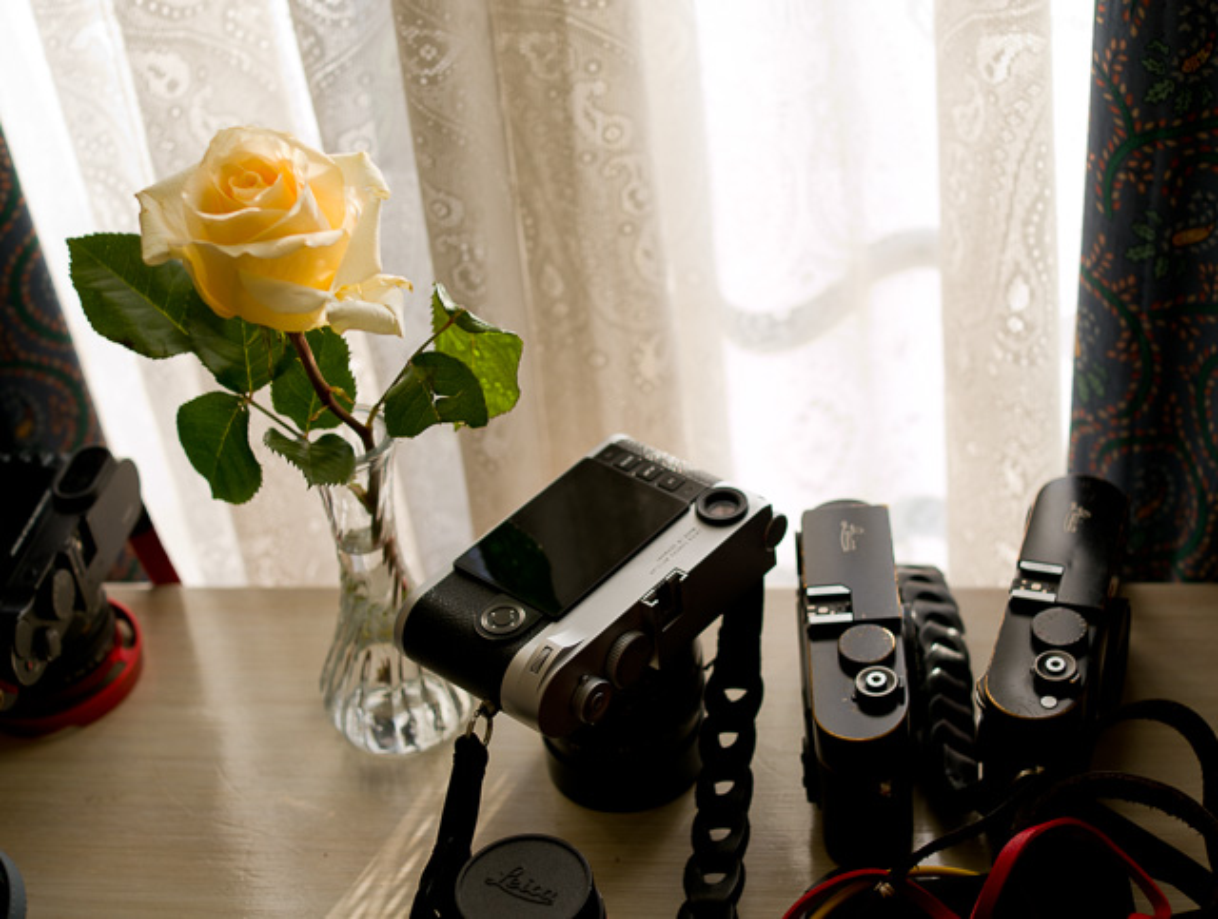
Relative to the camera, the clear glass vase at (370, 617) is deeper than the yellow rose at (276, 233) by 142 mm.
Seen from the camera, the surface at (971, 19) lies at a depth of 857 mm.
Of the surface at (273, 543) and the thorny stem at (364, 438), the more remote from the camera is the surface at (273, 543).
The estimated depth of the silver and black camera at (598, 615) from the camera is 763 mm.
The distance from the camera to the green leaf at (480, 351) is 788 mm.
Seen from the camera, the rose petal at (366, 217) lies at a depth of 746 mm.
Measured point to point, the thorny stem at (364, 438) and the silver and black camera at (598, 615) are 117 mm apart.
